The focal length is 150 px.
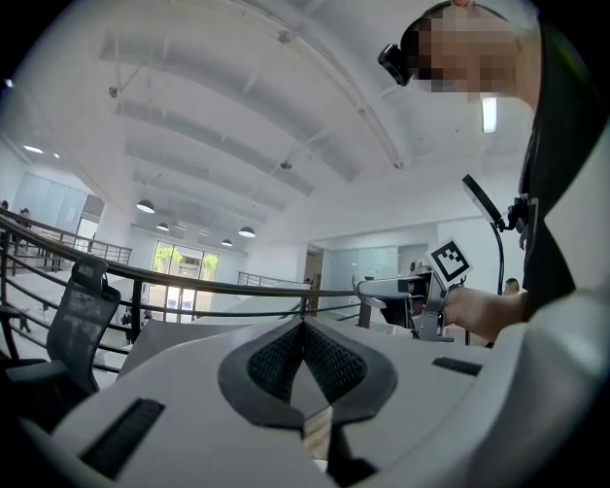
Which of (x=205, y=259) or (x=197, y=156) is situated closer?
(x=197, y=156)

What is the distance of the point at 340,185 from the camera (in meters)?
3.97

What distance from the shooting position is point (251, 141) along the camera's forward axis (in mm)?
2948

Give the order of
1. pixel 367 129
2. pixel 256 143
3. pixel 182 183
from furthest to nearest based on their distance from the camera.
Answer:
pixel 182 183, pixel 256 143, pixel 367 129

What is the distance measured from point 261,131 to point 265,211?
3.89 meters

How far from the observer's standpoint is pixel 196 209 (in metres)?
6.09

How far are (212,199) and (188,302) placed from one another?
21.280ft

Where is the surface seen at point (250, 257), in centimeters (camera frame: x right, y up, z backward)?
(-300.1, -72.0, -775.0)

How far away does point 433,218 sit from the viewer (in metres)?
2.16

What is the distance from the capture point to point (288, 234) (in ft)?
17.03

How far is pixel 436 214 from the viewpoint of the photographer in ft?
6.98

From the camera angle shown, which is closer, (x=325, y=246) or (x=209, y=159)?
(x=209, y=159)

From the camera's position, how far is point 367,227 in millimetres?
3137

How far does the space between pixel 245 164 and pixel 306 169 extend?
1.75 meters

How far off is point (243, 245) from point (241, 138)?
20.224 feet

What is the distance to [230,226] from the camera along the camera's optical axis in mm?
7675

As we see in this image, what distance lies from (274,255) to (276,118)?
16.151 ft

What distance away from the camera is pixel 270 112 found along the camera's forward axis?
2106mm

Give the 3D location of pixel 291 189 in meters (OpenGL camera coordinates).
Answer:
(-0.440, 1.839, -4.725)

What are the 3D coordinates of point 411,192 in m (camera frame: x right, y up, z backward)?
(2.182, 1.051, -2.539)

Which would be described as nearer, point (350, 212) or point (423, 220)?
point (423, 220)

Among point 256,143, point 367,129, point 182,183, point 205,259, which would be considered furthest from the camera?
point 205,259

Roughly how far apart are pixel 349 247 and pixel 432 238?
293.2cm
